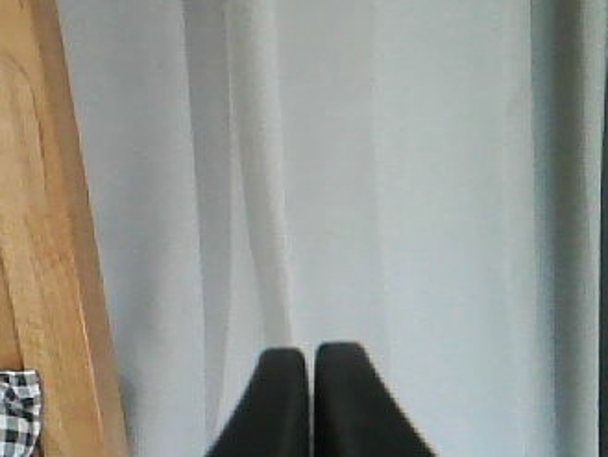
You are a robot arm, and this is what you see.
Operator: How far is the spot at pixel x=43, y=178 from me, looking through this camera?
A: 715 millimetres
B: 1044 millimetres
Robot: A
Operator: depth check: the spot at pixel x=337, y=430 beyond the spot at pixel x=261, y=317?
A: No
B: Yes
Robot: A
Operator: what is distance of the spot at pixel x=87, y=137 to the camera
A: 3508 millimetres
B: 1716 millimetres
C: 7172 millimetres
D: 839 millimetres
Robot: D
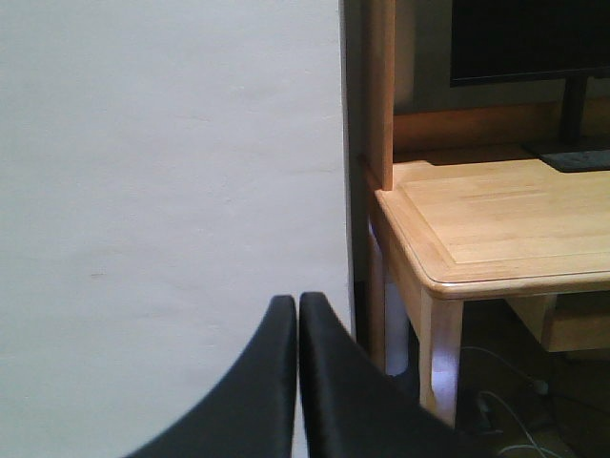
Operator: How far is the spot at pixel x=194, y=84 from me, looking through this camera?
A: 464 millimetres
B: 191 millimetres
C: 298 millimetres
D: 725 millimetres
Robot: D
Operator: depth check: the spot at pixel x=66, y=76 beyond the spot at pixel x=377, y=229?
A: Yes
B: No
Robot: B
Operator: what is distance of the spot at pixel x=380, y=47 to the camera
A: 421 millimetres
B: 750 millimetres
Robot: B
